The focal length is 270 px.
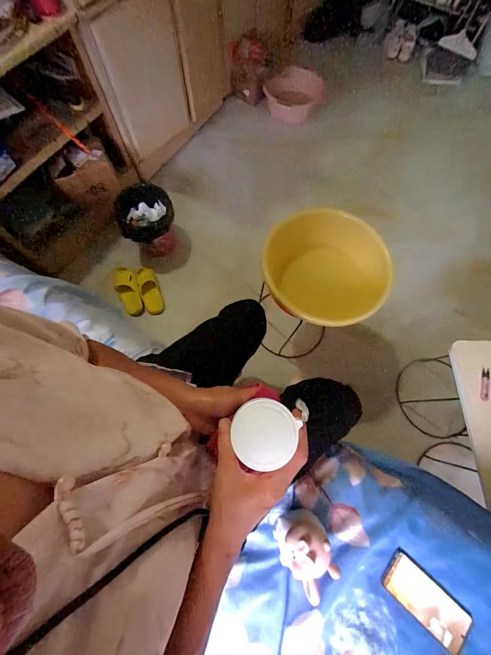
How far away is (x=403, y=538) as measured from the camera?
0.544 m

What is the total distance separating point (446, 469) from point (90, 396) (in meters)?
1.271

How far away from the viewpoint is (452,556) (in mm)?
533

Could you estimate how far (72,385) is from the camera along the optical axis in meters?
0.257

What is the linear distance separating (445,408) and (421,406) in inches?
3.30

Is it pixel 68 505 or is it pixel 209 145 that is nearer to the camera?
pixel 68 505

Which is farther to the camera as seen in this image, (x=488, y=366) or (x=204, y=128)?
(x=204, y=128)

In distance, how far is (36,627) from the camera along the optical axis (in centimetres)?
15.1

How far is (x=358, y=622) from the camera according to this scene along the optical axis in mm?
499

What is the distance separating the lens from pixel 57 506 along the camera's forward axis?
0.189 meters

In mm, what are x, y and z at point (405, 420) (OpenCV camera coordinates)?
(700, 407, 1181)

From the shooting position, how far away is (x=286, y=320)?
128.7 centimetres

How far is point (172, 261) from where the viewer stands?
1.425 metres

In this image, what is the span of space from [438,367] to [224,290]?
3.504ft

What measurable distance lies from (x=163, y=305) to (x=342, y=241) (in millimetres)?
868

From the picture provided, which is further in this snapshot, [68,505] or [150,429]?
[150,429]

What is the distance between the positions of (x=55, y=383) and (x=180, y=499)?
0.173 m

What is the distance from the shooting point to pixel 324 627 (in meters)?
0.494

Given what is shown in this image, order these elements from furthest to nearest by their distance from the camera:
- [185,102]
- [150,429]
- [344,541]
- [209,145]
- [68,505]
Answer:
[209,145], [185,102], [344,541], [150,429], [68,505]

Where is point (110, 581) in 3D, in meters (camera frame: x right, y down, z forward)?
(-0.096, 0.180, 0.191)

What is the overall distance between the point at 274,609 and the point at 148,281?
3.986ft

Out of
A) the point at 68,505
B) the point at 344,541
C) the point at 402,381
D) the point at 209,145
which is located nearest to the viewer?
the point at 68,505

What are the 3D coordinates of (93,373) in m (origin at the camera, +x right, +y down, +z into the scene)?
(-0.164, 0.050, 0.291)
